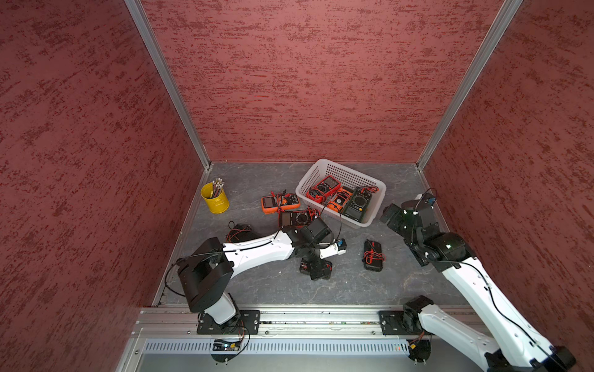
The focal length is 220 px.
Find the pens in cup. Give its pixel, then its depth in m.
(218, 183), 0.912 m
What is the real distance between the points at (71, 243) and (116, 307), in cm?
25.9
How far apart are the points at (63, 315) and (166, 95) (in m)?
0.776
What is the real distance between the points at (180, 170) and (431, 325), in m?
1.092
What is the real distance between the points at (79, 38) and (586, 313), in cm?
140.2
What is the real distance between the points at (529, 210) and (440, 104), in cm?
55.1
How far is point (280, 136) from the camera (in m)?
1.130
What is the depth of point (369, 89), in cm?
94.2
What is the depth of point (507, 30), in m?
0.748
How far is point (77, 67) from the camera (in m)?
0.552
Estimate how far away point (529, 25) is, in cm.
67.4
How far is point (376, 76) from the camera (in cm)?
89.5
